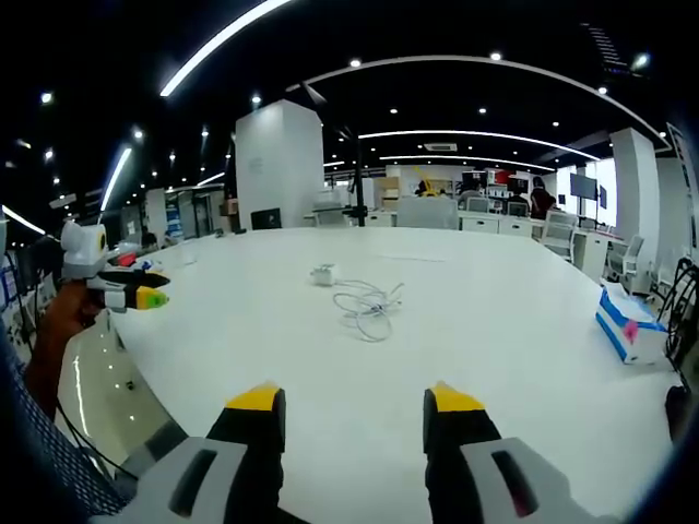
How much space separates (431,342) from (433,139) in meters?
6.211

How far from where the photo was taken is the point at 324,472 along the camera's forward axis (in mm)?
114

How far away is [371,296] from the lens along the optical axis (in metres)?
0.393

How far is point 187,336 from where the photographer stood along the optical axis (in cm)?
27.4

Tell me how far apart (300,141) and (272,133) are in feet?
1.566

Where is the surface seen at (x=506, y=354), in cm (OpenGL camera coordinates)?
(17.6, -9.2, -21.2)

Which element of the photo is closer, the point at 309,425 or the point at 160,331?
the point at 309,425

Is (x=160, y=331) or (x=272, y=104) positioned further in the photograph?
(x=272, y=104)

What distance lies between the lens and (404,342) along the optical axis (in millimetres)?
262

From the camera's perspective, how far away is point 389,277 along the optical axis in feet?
1.560

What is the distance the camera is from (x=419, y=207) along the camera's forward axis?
5.134 ft

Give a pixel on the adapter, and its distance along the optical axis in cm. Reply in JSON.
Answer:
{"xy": [322, 275], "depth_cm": 44.9}

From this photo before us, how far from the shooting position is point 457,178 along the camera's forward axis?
5164 mm

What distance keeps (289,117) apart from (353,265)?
10.175ft

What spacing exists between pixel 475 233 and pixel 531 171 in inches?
246.82

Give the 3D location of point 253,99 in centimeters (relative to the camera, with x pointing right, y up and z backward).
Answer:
(-130.0, 228.1, -213.9)

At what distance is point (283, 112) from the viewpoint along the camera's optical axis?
2.456 meters

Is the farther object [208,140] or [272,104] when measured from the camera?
[208,140]

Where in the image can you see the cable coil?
(369,305)
